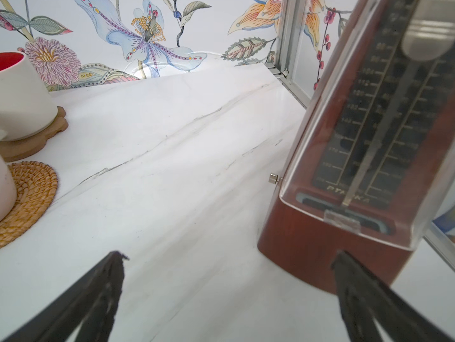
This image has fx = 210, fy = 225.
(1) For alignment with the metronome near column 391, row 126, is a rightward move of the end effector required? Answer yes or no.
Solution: yes
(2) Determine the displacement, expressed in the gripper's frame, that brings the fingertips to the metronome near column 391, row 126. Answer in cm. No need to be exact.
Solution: right: 8 centimeters, up: 5 centimeters, forward: 3 centimeters
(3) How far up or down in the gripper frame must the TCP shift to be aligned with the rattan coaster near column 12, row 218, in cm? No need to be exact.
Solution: down: 6 centimeters
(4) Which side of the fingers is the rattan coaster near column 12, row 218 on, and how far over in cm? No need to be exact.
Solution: left: 20 centimeters
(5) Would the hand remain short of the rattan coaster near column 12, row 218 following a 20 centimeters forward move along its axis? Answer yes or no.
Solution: no
